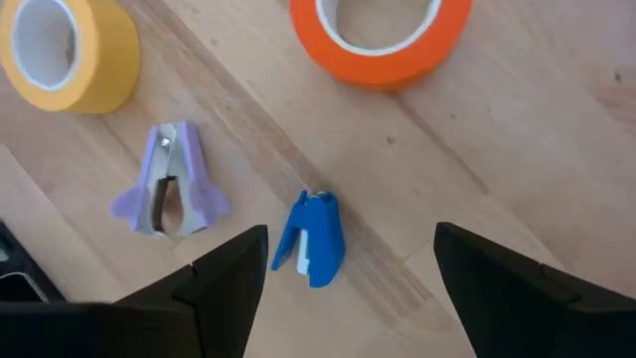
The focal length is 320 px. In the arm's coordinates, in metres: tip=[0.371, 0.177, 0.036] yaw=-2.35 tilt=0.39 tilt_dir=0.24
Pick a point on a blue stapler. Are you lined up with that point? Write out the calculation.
Blue stapler: pixel (314, 225)
Spot straight below the gripper: (367, 213)
Offset right in the image ~ -0.018 m
Offset up in the image ~ -0.003 m
Image right, in the arm's axes = (cos(yaw), sin(yaw)) = (cos(-2.35), sin(-2.35)) = (-0.703, -0.711)
Image up, in the arm's axes = (-sin(yaw), cos(yaw)) = (0.711, -0.703)
Move = offset right * image right + offset up * image up = -0.018 * (-0.703, -0.711) + (-0.003) * (0.711, -0.703) = (0.011, 0.015) m
Target = tip + move = (0.371, 0.177) + (0.011, 0.015) = (0.382, 0.192) m
Distance to move = sqrt(0.011**2 + 0.015**2) = 0.019 m
Lined up (within 0.02 m)? 0.019 < 0.02, so yes
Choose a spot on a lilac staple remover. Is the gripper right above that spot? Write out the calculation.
Lilac staple remover: pixel (173, 158)
Spot straight below the gripper: (367, 213)
Offset right in the image ~ -0.089 m
Offset up in the image ~ 0.022 m
Image right, in the arm's axes = (cos(yaw), sin(yaw)) = (cos(-2.35), sin(-2.35)) = (-0.703, -0.711)
Image up, in the arm's axes = (-sin(yaw), cos(yaw)) = (0.711, -0.703)
Move = offset right * image right + offset up * image up = -0.089 * (-0.703, -0.711) + 0.022 * (0.711, -0.703) = (0.078, 0.048) m
Target = tip + move = (0.371, 0.177) + (0.078, 0.048) = (0.449, 0.225) m
Distance to move = sqrt(0.078**2 + 0.048**2) = 0.092 m
Lined up (within 0.02 m)? 0.092 >= 0.02, so no
